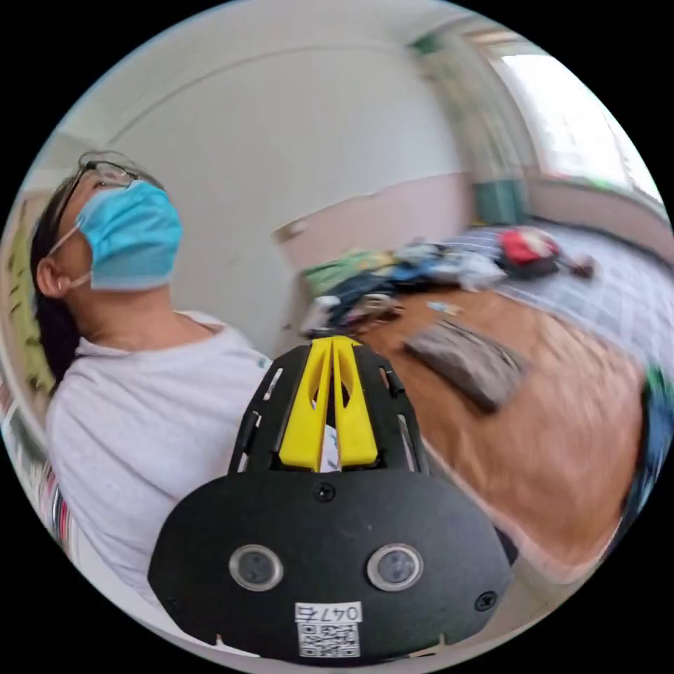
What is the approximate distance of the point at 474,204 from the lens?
1870 mm

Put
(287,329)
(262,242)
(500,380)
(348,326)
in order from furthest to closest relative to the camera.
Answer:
(287,329)
(262,242)
(348,326)
(500,380)

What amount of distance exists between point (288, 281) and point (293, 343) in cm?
63.7

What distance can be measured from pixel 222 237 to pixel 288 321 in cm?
102.6

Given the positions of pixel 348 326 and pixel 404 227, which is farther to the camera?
pixel 404 227

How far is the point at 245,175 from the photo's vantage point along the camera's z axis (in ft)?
3.992

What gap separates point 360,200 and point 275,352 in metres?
1.743

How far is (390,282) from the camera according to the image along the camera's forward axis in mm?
1356

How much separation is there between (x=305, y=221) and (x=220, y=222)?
2.508ft

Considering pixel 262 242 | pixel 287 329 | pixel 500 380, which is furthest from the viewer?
pixel 287 329

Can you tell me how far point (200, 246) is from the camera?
1386 mm

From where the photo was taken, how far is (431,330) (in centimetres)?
92.2

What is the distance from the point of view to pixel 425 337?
901 millimetres

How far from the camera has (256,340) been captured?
1.926 meters

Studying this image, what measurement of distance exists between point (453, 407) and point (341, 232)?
67.76 inches

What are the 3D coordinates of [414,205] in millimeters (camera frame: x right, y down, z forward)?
(804, -1493, 1736)

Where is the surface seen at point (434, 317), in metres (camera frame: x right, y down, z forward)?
(0.511, -0.144, 0.988)

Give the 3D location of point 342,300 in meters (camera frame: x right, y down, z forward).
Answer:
(0.019, -0.259, 1.136)

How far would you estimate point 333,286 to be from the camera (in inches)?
59.04

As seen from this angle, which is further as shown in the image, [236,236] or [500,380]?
[236,236]

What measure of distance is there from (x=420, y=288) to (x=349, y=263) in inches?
25.47

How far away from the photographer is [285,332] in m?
1.975
